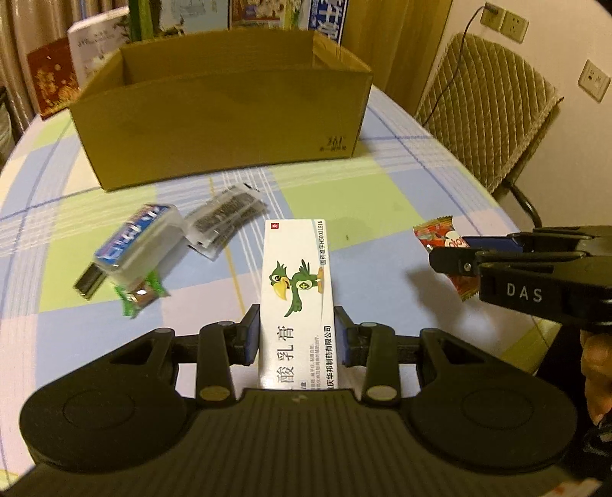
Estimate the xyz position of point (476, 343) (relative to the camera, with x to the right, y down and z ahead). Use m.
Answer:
(0.169, 0.097, 0.222)

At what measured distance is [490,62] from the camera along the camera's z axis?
22.24 inches

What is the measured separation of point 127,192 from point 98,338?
0.182 meters

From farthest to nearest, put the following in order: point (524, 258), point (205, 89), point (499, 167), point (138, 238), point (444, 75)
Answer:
point (444, 75) → point (499, 167) → point (205, 89) → point (138, 238) → point (524, 258)

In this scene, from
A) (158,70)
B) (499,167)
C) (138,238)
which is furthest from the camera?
(499,167)

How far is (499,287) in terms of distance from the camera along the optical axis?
0.350 ft

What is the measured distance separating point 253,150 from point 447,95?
78.1cm

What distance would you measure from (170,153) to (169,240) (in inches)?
4.52

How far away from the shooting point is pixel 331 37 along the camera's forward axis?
55.4cm

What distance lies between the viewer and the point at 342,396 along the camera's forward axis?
0.060 meters

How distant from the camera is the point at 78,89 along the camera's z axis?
406mm

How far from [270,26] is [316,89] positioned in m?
0.404

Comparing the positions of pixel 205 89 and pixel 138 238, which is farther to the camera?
pixel 205 89

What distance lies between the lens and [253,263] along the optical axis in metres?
0.257

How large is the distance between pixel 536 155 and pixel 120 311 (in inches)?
38.36

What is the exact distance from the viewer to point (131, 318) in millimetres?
209

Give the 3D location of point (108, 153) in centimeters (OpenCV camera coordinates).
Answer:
(-21.0, -9.8, 25.3)

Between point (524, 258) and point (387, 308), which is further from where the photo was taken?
point (387, 308)

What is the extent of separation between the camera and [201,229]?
0.814ft

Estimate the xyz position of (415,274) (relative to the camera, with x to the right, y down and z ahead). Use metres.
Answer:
(0.115, 0.032, 0.265)

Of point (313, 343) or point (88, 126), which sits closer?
point (313, 343)

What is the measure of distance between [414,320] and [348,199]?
0.504ft

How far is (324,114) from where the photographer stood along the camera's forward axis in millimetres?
299
